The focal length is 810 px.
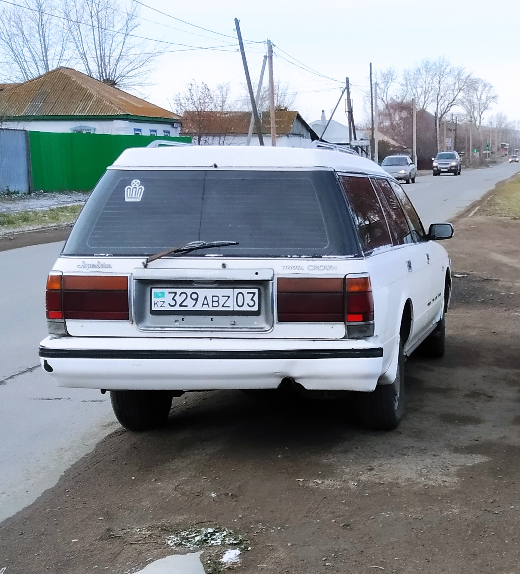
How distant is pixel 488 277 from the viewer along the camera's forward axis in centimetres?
1122

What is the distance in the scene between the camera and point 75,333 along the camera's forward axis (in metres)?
4.24

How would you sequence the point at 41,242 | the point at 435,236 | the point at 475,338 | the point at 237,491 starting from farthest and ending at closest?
the point at 41,242, the point at 475,338, the point at 435,236, the point at 237,491

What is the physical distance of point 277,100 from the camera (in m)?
78.9

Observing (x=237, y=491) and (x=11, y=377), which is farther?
(x=11, y=377)

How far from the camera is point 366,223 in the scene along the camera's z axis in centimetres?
454

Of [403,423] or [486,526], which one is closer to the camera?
[486,526]

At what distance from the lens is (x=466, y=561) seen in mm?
3137

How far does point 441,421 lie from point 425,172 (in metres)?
68.9

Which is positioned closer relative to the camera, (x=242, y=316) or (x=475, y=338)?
(x=242, y=316)

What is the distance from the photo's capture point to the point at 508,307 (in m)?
9.24

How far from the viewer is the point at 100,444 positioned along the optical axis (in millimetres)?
4855

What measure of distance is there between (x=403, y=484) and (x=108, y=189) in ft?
7.14

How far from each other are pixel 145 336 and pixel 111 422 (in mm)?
1365

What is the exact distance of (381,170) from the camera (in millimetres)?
5645

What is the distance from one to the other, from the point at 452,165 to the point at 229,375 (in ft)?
174

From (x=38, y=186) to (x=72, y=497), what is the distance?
85.7 ft

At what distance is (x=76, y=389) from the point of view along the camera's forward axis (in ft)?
20.4

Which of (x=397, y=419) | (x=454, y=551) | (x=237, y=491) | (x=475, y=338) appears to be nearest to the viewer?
(x=454, y=551)

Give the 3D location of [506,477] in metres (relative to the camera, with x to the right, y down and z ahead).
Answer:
(1.22, 0.95, 4.03)

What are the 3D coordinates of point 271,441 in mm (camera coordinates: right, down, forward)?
(65, 902, 4742)

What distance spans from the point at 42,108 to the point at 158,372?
41.8 metres

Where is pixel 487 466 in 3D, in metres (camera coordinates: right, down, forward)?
(1.18, 0.93, 4.21)
